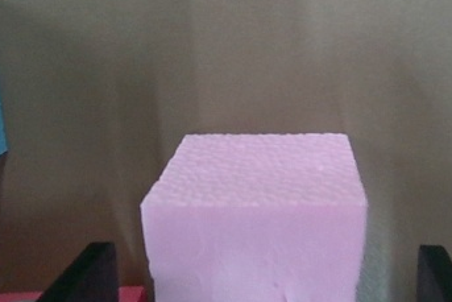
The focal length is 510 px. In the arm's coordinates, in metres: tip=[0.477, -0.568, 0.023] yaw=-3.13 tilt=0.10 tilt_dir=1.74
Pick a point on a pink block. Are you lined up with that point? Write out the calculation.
Pink block: at (256, 216)
Where the gripper would land: (267, 274)
Offset right in the picture ≈ -0.001 m
Offset up in the picture ≈ 0.034 m
Picture right, in the arm's axes = (cos(yaw), sin(yaw)) = (cos(-3.13), sin(-3.13)) = (-1.000, -0.012)
Picture up, in the arm's axes = (-sin(yaw), cos(yaw)) = (0.012, -1.000)
Move = offset right · picture right + offset up · picture up = -0.001 · (-1.000, -0.012) + 0.034 · (0.012, -1.000) = (0.001, -0.034) m
Goal = tip + move = (0.477, -0.568) + (0.001, -0.034) = (0.478, -0.602) m
Distance to move = √(0.001² + (-0.034)²) = 0.034 m
Lined up (within 0.02 m)? 0.034 ≥ 0.02, so no
